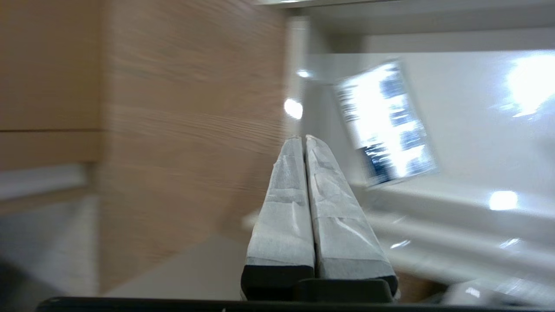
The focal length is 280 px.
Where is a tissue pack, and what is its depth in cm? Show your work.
Position in the image: (383, 125)
Edges: (363, 72), (405, 177)
Size in pixels = sqrt((405 - 363)^2 + (177 - 72)^2) = 113 px
Real size ≈ 18.5 cm
Depth = focal length * real size / size in pixels = 280 * 18.5 / 113 = 45.8 cm
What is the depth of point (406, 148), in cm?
44.7
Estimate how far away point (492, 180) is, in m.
0.444
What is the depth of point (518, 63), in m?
0.412
